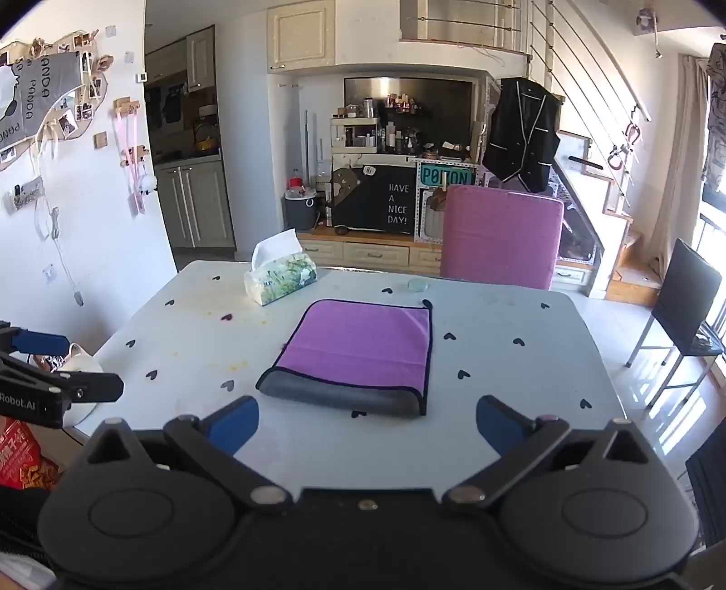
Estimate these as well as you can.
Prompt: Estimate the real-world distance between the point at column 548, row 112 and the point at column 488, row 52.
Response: 0.52m

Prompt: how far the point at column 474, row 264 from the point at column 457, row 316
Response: 1.37m

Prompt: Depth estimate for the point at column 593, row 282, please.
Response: 2.18m

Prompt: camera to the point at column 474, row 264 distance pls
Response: 2.03m

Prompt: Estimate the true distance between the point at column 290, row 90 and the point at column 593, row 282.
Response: 2.76m

